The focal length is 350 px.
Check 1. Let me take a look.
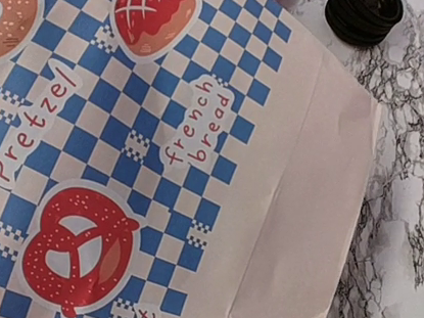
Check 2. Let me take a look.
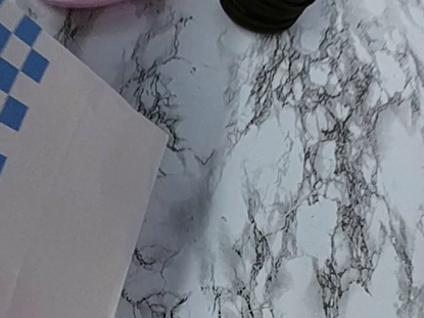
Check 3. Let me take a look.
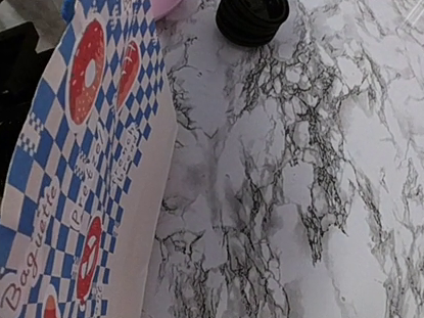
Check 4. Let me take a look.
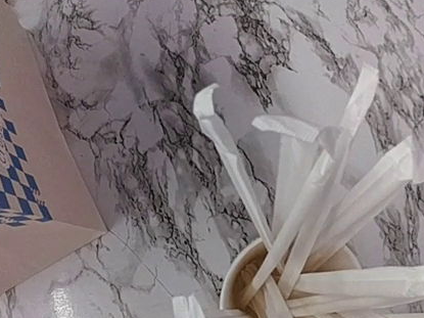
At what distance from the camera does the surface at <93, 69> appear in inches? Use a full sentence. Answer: Seen from the camera, the surface at <93, 69> lies at a depth of 14.1 inches.
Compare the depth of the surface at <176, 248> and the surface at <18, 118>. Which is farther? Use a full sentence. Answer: Of the two, the surface at <176, 248> and the surface at <18, 118>, the farther is the surface at <176, 248>.
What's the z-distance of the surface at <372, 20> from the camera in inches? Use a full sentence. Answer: The distance from the camera to the surface at <372, 20> is 15.0 inches.
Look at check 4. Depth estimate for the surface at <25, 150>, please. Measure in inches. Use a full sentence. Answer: The distance between the camera and the surface at <25, 150> comes out to 8.8 inches.
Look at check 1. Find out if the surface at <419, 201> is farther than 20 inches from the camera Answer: No.
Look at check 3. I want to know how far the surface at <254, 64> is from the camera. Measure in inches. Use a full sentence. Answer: Seen from the camera, the surface at <254, 64> lies at a depth of 18.7 inches.
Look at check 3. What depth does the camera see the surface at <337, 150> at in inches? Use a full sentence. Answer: From where the picture was taken, the surface at <337, 150> is about 17.3 inches away.
